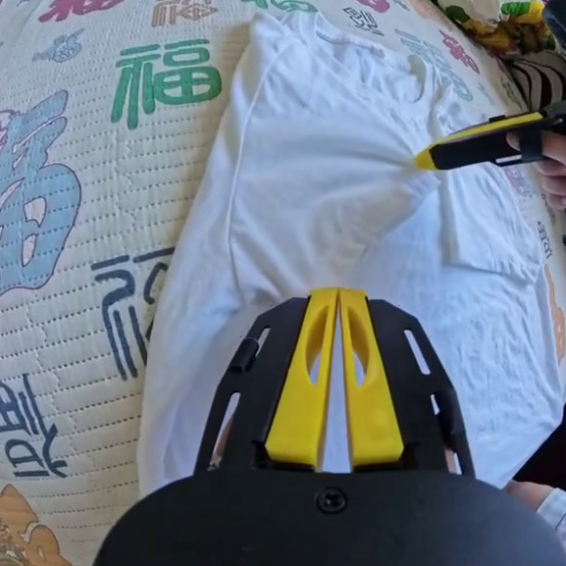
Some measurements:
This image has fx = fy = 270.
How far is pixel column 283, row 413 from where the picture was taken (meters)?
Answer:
About 0.071 m.
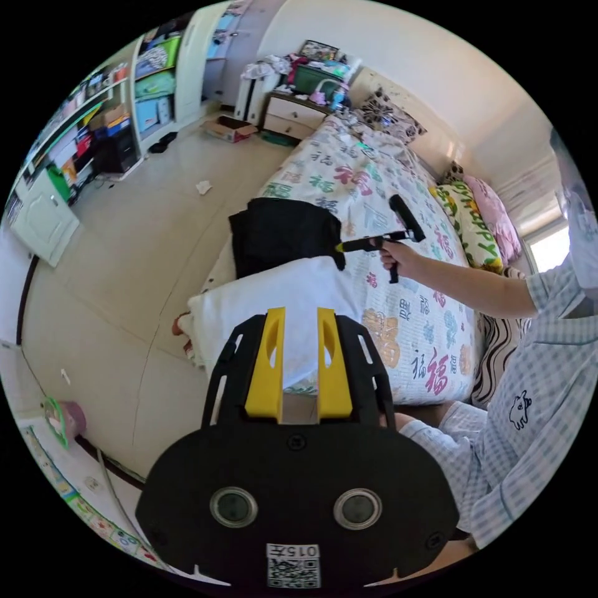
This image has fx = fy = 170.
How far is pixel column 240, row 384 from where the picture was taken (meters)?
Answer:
About 0.069 m.
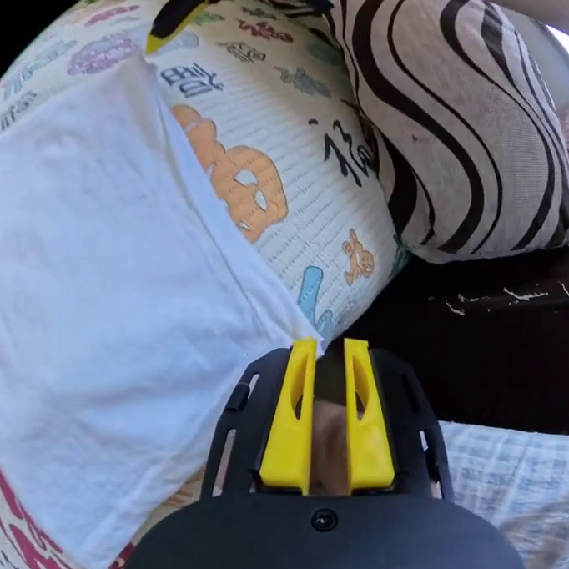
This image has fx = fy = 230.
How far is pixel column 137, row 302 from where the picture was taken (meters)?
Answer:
About 0.134 m.
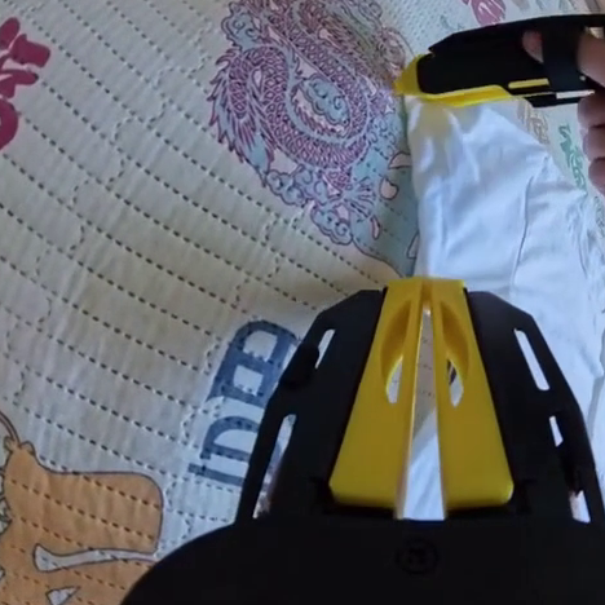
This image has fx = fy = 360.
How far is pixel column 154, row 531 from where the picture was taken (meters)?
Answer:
About 0.142 m.
